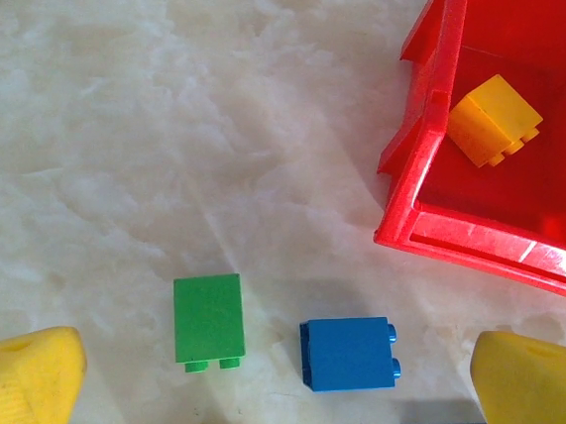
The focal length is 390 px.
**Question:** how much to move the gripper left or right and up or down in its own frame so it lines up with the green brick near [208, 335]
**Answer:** 1.2 in to the left / 2.3 in down.

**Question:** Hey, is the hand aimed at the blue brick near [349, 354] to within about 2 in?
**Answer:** No.

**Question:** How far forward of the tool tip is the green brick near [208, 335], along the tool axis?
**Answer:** 2.6 in.

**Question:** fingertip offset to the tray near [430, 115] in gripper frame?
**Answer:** 2.6 in to the right / 1.3 in up / 4.0 in forward.

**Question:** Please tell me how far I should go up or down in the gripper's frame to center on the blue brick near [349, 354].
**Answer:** 2.7 in down.

